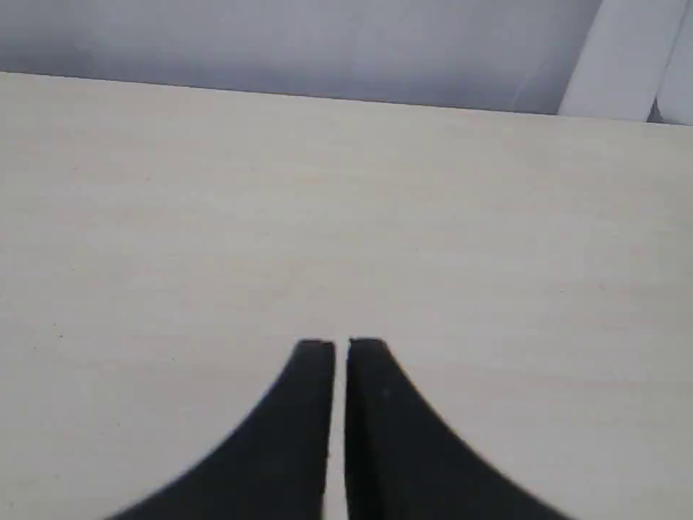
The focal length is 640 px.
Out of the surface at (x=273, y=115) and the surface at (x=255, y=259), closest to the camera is the surface at (x=255, y=259).
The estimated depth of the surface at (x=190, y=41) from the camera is 65.5 centimeters.
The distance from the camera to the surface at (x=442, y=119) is 66.1 centimeters.
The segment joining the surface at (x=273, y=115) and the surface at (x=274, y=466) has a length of 57.8 centimeters.
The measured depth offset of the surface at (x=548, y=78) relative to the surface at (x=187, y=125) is 11.0 centimeters.
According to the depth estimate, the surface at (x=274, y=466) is 7.3 centimeters from the camera.
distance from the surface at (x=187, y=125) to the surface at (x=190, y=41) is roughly 12.3 centimeters
